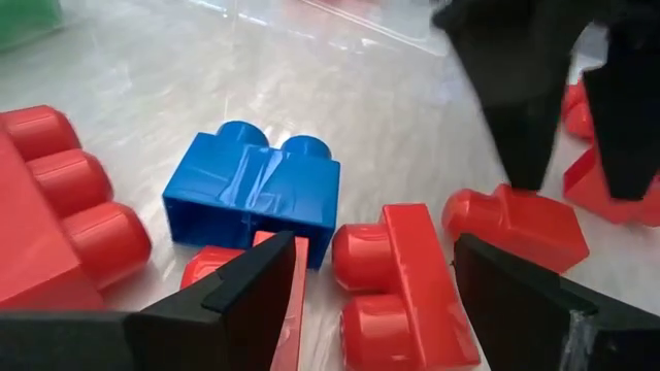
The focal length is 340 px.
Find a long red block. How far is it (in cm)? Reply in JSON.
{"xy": [526, 223], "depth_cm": 14.7}
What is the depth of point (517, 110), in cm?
12.2
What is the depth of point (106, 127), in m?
0.170
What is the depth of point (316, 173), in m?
0.135
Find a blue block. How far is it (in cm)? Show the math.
Pixel: (249, 187)
Edges: (174, 175), (336, 206)
Span in pixels = √((336 − 174)² + (206 − 175)²) = 165 px
Physical span ≈ 6.0 cm
Distance from the camera = focal length × physical span / span in pixels = 340 × 6.0 / 165 = 12.4 cm
